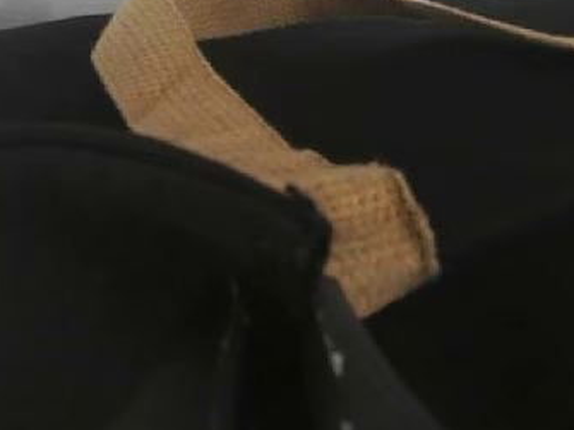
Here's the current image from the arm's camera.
Lining the jaws up with the bag near (340, 319) requires a translation of seven millimetres to the right and twenty millimetres up.
